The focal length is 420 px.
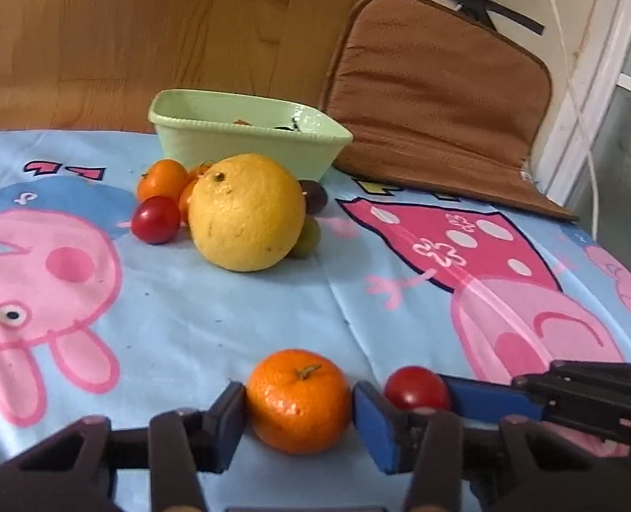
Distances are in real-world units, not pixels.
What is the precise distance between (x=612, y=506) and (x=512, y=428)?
0.041m

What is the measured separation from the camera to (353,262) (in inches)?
10.67

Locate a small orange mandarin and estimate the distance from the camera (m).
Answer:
[298, 400], 0.135 m

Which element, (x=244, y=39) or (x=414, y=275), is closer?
(x=414, y=275)

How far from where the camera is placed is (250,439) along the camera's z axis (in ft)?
0.484

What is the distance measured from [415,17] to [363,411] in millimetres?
497

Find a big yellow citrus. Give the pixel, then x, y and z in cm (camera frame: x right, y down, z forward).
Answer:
(246, 212), at (-3.4, -2.2, 20.4)

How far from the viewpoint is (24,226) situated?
221 mm

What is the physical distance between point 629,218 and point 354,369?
596 mm

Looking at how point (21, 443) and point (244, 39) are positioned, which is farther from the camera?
point (244, 39)

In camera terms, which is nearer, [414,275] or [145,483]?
[145,483]

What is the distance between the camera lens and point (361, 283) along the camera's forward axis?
25.2 cm

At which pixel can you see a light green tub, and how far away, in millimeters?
[245,138], 306 millimeters

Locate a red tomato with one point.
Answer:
[155, 219]

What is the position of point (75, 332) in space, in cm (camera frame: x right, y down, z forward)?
(-10.9, 3.3, 16.6)

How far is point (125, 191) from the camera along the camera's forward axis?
0.942 ft

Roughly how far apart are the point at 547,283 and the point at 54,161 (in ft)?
1.424

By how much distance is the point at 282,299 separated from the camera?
0.223 m

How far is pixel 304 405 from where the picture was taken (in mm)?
135

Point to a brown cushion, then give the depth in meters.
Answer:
[442,93], 0.527 meters

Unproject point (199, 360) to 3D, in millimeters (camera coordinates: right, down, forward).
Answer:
(-50, 45, 174)

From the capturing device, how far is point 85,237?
0.228m
